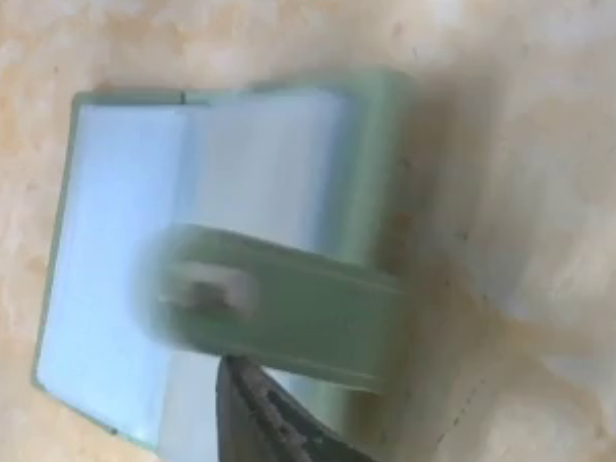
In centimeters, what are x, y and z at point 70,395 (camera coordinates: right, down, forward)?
(-7.5, 5.2, 27.2)

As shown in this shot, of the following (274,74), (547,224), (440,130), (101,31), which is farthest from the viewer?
(101,31)

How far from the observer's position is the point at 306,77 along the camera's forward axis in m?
0.232

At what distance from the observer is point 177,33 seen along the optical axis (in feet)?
0.897

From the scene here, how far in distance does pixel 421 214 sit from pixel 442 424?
45 millimetres

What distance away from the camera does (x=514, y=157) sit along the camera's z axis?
189mm

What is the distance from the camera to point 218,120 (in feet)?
0.748

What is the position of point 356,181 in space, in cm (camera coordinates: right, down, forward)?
(0.9, -1.0, 18.4)

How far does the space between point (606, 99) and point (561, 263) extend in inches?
1.23

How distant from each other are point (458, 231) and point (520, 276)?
17 millimetres

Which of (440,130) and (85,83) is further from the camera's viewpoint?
(85,83)

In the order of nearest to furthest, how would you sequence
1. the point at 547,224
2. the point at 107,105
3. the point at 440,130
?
the point at 547,224 < the point at 440,130 < the point at 107,105

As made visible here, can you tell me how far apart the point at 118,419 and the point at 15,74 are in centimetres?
16.7

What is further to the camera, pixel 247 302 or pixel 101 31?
pixel 101 31

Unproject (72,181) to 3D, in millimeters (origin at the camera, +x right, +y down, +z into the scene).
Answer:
(-79, -17, 290)

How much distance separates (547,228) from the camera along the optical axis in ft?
0.597

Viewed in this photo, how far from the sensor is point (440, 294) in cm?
19.7

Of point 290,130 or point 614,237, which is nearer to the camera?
point 614,237

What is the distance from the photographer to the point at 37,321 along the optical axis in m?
0.313

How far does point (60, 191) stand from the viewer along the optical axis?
1.027 ft

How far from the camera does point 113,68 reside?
11.72 inches

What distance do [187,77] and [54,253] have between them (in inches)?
3.07

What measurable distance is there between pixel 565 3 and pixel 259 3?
0.296 ft
